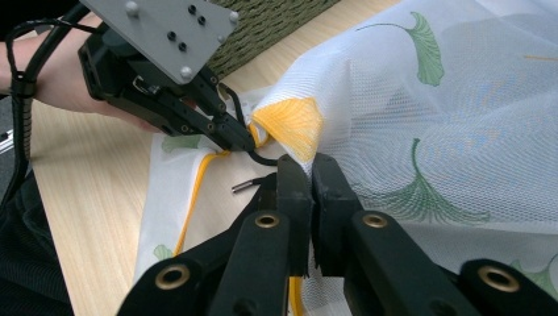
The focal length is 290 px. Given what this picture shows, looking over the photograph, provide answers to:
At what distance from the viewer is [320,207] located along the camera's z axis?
0.259 ft

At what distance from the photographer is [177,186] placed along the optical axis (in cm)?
26.2

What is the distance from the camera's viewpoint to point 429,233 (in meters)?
0.180

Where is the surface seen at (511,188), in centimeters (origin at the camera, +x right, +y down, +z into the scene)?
(14.8, 2.0, 18.1)

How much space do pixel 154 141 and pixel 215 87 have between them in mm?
107

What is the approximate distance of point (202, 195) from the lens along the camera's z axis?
25.4 centimetres

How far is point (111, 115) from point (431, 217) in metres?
0.236

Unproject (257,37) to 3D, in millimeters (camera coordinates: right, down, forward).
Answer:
(-23, -131, 312)

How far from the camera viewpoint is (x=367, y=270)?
0.061 metres

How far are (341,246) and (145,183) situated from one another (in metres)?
0.241

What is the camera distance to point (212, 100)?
0.217 meters

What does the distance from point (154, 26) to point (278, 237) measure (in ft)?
0.402

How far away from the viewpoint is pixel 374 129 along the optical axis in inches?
8.13

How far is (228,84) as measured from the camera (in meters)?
0.315

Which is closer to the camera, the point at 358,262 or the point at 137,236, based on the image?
the point at 358,262

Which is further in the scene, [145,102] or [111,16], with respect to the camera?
[145,102]

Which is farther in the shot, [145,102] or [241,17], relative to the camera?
[241,17]
